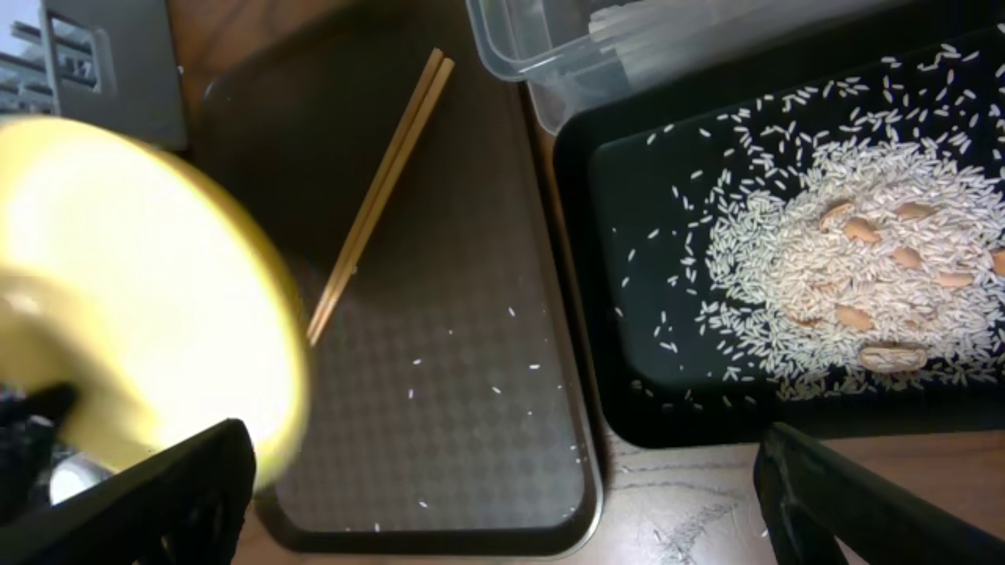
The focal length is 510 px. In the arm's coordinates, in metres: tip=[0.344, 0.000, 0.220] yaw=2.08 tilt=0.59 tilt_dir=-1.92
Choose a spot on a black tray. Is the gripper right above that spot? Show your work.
Black tray: pixel (616, 179)
Where the gripper would land: (654, 342)
Gap right in the picture ≈ -0.022 m
Gap up in the picture ≈ 0.098 m
Picture right, in the arm's axes = (cos(yaw), sin(yaw)) = (cos(2.08), sin(2.08)) = (-0.487, 0.873)
Picture up, in the arm's axes = (-sin(yaw), cos(yaw)) = (-0.873, -0.487)
Move = gap right × picture right + gap up × picture up = -0.022 × (-0.487, 0.873) + 0.098 × (-0.873, -0.487) = (-0.075, -0.067) m
New position = tip + move = (0.344, 0.000) + (-0.075, -0.067) = (0.269, -0.067) m
Distance to move = √((-0.075)² + (-0.067)²) = 0.101 m
Lined up (within 0.02 m)? 0.101 ≥ 0.02, so no
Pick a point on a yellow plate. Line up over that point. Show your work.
Yellow plate: pixel (110, 331)
Where the gripper would land: (654, 342)
Gap right in the picture ≈ -0.265 m
Gap up in the picture ≈ 0.007 m
Picture right, in the arm's axes = (cos(yaw), sin(yaw)) = (cos(2.08), sin(2.08)) = (-0.487, 0.873)
Picture up, in the arm's axes = (-sin(yaw), cos(yaw)) = (-0.873, -0.487)
Move = gap right × picture right + gap up × picture up = -0.265 × (-0.487, 0.873) + 0.007 × (-0.873, -0.487) = (0.123, -0.235) m
New position = tip + move = (0.344, 0.000) + (0.123, -0.235) = (0.467, -0.235) m
Distance to move = √(0.123² + (-0.235)²) = 0.265 m
Lined up before moving (within 0.02 m)? 0.265 ≥ 0.02, so no
